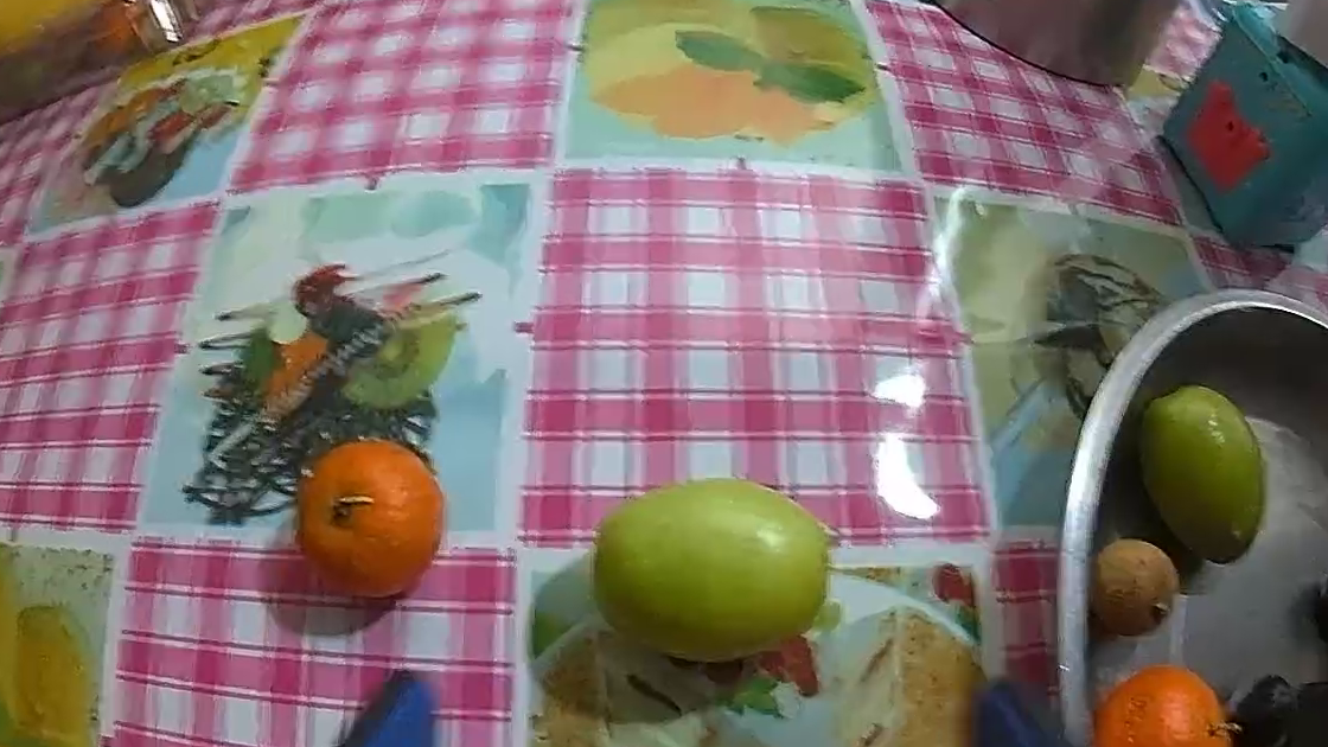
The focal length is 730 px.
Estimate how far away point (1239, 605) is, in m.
0.184
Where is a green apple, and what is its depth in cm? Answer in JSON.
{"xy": [712, 570], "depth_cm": 14.2}
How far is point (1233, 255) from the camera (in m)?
0.236
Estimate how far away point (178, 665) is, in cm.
15.8
